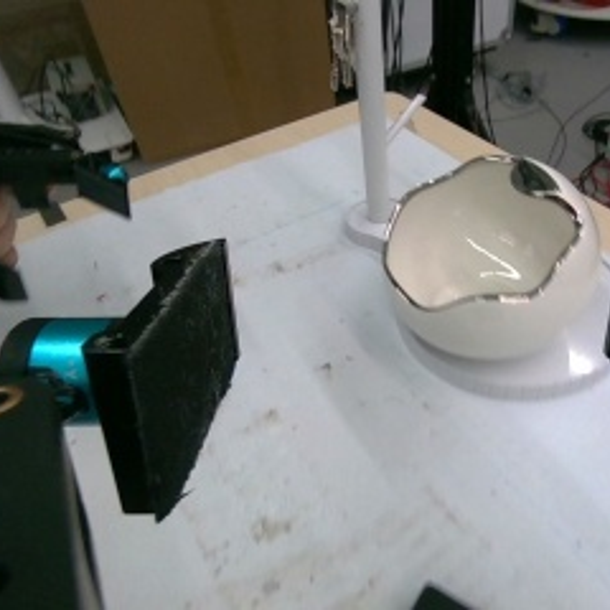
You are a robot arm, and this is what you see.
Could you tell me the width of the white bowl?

129 mm

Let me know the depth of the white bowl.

392 mm

